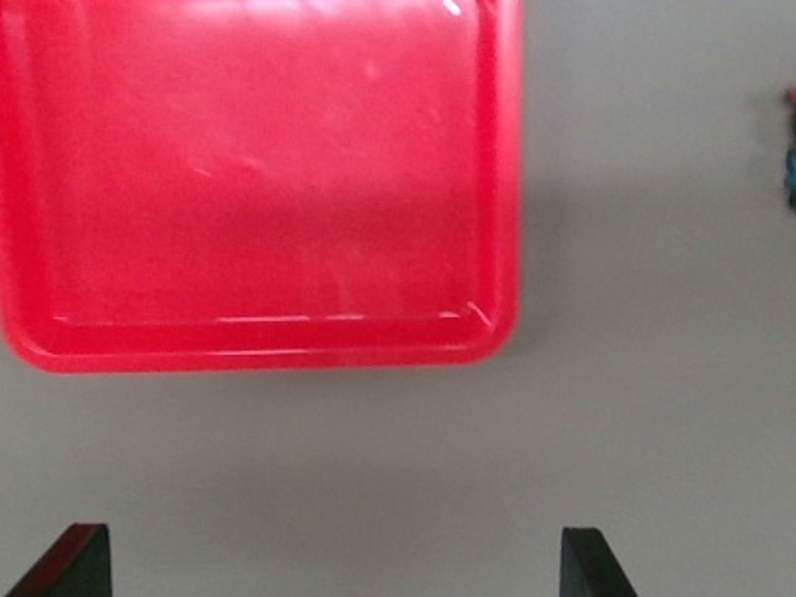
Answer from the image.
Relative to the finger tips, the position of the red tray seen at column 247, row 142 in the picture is higher.
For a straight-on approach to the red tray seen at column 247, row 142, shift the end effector 3.1 inches left and 4.1 inches up.
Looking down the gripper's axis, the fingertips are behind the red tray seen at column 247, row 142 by 13.0 inches.
